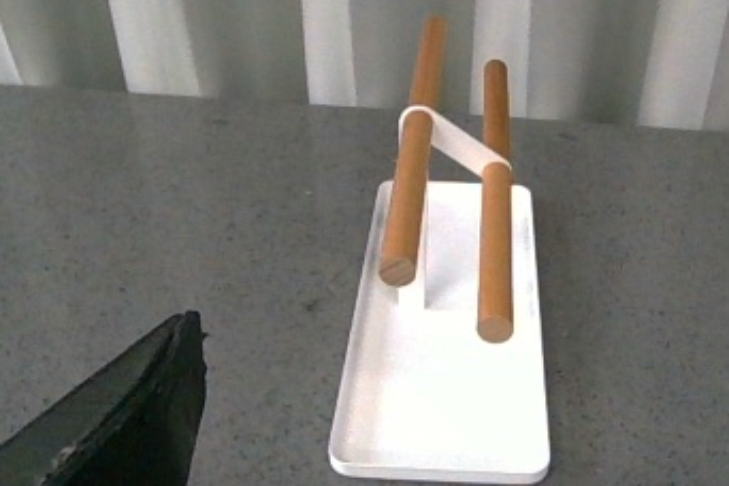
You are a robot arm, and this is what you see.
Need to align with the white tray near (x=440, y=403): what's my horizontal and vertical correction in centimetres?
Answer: 2.2cm left, 25.9cm down.
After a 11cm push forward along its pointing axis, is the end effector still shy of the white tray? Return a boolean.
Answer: True
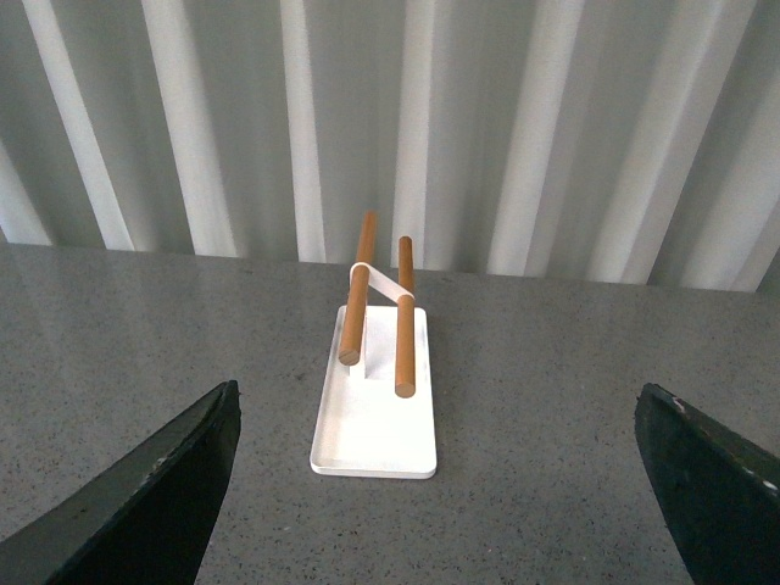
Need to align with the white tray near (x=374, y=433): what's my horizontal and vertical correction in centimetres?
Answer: 2.2cm left, 26.0cm down.
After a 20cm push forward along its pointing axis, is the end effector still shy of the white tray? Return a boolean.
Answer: True
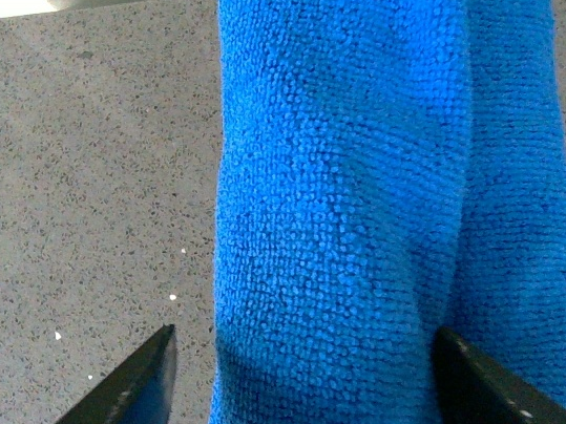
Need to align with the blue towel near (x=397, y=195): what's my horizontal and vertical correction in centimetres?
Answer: 2.0cm right, 3.6cm up.
